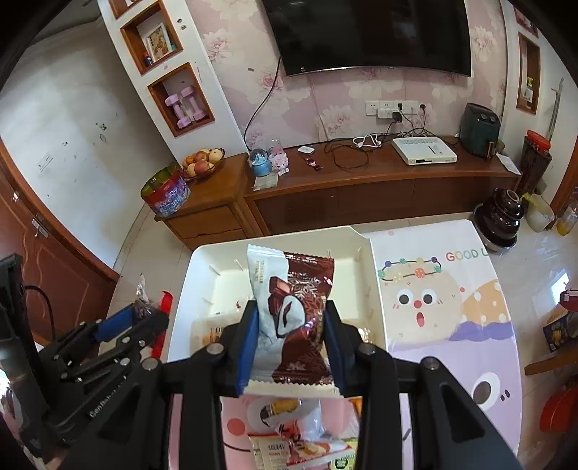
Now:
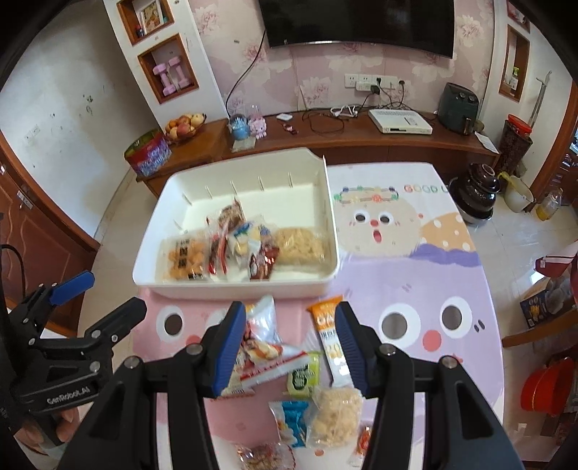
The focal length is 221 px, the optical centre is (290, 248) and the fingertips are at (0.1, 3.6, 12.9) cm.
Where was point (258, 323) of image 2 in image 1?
[306, 424]
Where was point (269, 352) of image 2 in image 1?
[317, 451]
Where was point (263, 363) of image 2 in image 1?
[310, 456]
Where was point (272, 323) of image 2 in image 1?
[319, 421]
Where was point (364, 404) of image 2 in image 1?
out of view
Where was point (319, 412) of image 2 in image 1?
out of view
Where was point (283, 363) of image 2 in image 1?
[328, 455]
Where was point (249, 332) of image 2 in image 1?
[298, 434]
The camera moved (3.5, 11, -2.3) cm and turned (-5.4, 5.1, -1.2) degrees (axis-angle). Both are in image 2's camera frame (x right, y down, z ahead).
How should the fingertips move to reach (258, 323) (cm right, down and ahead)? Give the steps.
Match in image 1: (306, 424)
Lens distortion: too large to triangulate
Estimated depth ~ 25.7 cm
Right of the camera ~ -3.8 cm
Down from the camera ~ 9.1 cm
Offset = (right, down, depth) - fingertips = (-3.8, 9.1, 25.7) - (0.1, 3.6, 12.9) = (-3.9, 5.5, 12.8) cm
Would the fingertips close on that exact spot? no
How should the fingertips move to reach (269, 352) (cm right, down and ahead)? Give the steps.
Match in image 1: (317, 451)
Lens distortion: too large to triangulate
Estimated depth ~ 23.0 cm
Right of the camera ~ -2.4 cm
Down from the camera ~ 11.7 cm
Offset = (right, down, depth) - fingertips = (-2.4, 11.7, 23.0) - (0.1, 3.6, 12.9) = (-2.5, 8.1, 10.1) cm
Would the fingertips close on that exact spot? no
